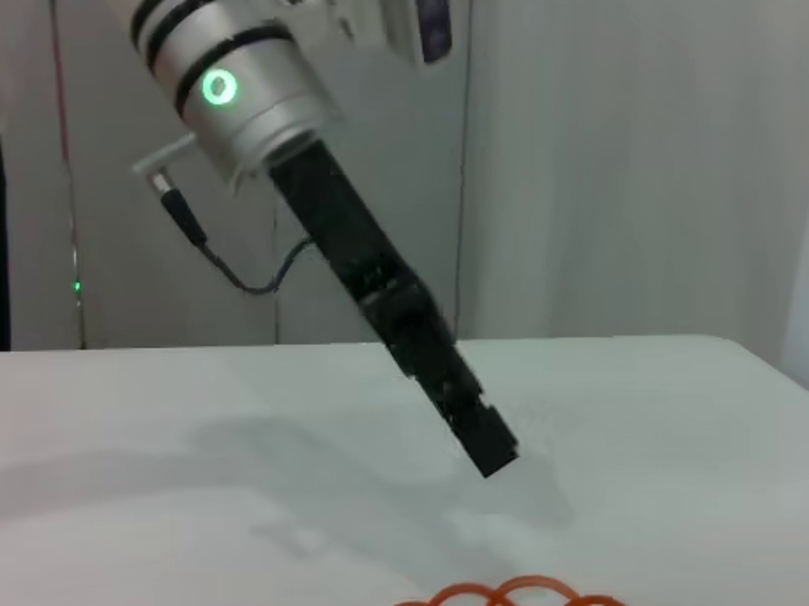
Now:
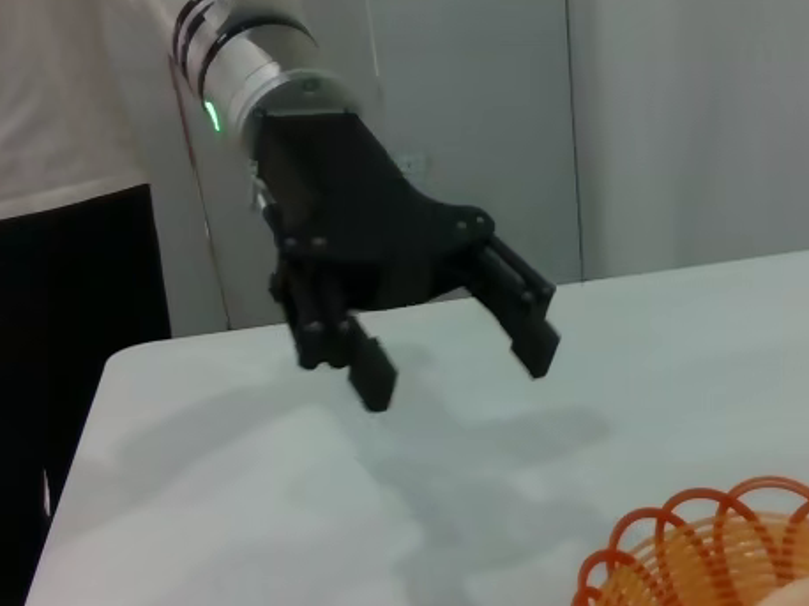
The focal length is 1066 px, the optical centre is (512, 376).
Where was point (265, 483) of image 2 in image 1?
[59, 538]
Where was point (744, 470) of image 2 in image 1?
[544, 557]
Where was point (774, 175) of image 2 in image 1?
[635, 258]
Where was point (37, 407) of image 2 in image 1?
out of view
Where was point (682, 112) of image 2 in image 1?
[558, 186]
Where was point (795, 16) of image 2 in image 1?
[663, 112]
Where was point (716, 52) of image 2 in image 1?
[592, 134]
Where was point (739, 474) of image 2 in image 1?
[538, 560]
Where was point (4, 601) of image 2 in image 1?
out of view
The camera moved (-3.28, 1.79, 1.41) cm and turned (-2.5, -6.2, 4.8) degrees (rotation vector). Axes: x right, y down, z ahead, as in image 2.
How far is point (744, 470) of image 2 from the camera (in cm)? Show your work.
Match in image 1: (544, 557)
Lens distortion: small
With the camera's turn undone = (544, 557) rotated by (2.5, 6.2, -4.8) degrees = (673, 503)
Shift in x = 673 - 744 = -71 px
Pixels from centre = 673 - 512 = 161 px
Depth = (focal length · move right - pixels from centre · move ahead) / shift = (1066 · (-3.28) - 161 · 1.41) / (-71) = (-3496.48 - 227.01) / (-71) = -3723.49 / (-71) = 52.4 cm
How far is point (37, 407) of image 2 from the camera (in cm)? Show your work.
Match in image 1: out of view, so can't triangulate
Depth by eye ≈ 121.0 cm
